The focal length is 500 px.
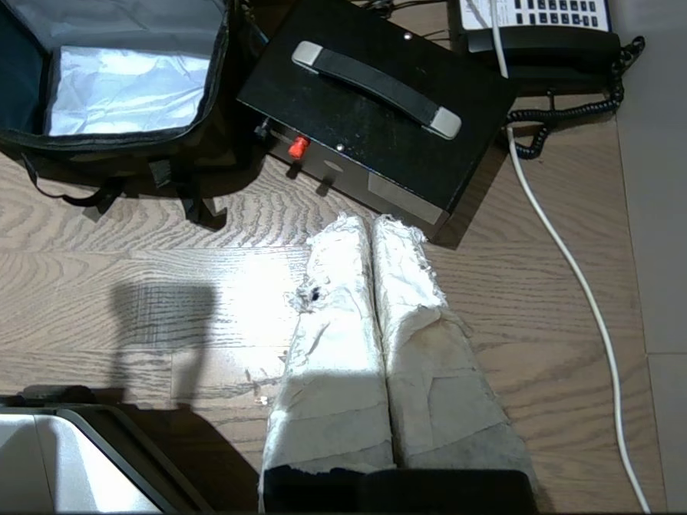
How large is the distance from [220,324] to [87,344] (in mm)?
178

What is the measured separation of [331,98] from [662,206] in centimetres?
41.0

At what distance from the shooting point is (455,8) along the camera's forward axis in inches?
27.34

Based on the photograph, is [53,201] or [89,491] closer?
[89,491]

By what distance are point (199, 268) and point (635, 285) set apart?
0.571 m

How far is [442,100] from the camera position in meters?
0.543

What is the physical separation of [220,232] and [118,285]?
15.4 cm

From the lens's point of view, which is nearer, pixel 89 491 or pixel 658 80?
pixel 89 491

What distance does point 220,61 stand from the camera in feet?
1.711

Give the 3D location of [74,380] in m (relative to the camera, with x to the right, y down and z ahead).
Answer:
(-0.351, 0.160, 0.625)

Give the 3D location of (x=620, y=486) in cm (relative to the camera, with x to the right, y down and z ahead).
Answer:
(34.1, 28.4, 61.5)

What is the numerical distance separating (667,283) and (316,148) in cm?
44.1

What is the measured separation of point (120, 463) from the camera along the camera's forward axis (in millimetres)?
380

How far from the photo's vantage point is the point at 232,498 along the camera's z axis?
59.8cm

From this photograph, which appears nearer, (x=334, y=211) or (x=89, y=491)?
(x=89, y=491)

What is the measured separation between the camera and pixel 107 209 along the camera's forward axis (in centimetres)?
67.3

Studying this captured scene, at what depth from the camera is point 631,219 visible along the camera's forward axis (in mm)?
661

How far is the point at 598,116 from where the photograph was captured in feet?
2.286

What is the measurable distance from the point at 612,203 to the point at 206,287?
55.2 cm

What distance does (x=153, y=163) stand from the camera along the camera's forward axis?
554mm

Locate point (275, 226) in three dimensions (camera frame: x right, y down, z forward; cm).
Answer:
(-9.4, -4.0, 66.8)
